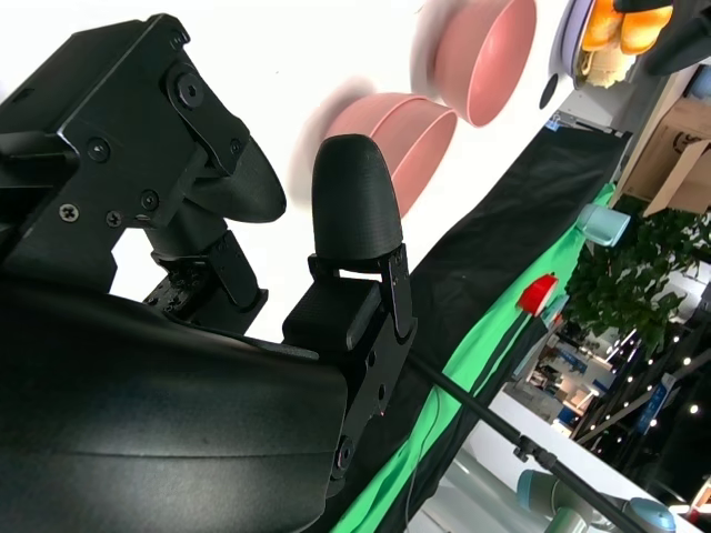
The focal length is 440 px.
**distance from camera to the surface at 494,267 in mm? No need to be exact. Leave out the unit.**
906

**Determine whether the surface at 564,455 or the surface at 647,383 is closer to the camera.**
surface at 564,455

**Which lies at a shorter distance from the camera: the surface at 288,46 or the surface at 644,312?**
surface at 288,46

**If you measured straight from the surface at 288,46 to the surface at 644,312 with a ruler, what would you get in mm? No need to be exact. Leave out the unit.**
4041

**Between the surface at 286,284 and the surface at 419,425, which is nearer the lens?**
surface at 286,284

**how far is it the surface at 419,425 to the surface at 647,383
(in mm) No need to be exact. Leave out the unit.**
6059

